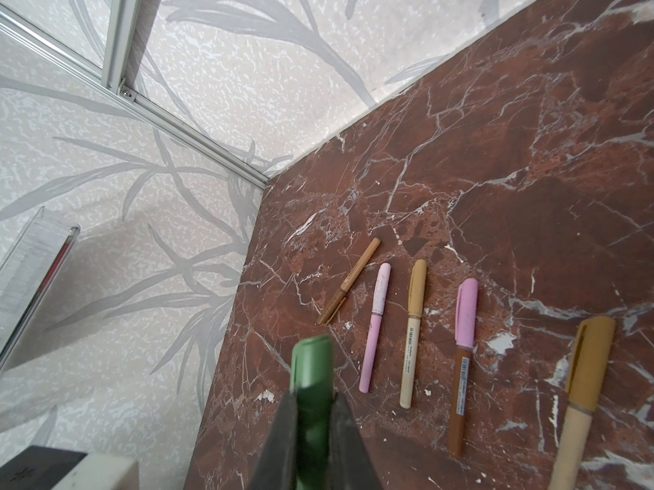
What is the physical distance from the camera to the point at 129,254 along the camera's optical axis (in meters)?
0.565

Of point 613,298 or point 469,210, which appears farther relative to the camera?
point 469,210

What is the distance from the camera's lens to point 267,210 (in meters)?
0.686

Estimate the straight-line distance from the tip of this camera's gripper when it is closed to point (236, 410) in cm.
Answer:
46.6

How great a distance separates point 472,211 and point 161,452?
709 mm

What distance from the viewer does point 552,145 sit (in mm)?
269

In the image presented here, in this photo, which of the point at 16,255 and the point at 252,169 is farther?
the point at 252,169

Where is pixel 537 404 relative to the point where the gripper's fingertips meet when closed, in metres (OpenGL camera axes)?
(0.161, -0.058, -0.118)

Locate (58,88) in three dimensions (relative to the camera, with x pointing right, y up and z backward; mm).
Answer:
(-541, 296, -523)

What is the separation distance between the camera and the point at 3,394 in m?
0.414

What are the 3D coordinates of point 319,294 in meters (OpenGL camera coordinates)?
(-0.014, -0.073, -0.431)

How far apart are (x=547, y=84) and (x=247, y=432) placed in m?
0.572

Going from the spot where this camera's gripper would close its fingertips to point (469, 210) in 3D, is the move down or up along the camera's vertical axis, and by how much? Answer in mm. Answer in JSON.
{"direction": "up", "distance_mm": 86}

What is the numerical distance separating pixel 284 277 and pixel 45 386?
452 mm

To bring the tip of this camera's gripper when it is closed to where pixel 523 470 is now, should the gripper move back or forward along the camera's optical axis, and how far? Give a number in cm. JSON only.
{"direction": "forward", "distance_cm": 11.0}

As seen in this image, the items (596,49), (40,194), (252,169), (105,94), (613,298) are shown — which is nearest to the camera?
(613,298)

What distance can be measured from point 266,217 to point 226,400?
38.1cm

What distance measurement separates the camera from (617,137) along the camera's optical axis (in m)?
0.237

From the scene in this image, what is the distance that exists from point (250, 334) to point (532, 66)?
1.817ft

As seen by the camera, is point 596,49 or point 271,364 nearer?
point 596,49

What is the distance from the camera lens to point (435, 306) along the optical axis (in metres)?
0.292

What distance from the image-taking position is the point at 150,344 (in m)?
0.567

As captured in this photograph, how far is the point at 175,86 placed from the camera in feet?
1.871

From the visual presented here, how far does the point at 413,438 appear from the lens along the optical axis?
10.25 inches

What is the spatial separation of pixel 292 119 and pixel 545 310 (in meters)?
0.548

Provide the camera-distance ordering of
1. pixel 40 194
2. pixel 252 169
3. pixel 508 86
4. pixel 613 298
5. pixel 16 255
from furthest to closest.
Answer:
pixel 252 169, pixel 40 194, pixel 16 255, pixel 508 86, pixel 613 298

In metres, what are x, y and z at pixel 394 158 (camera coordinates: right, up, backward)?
(0.098, 0.120, -0.418)
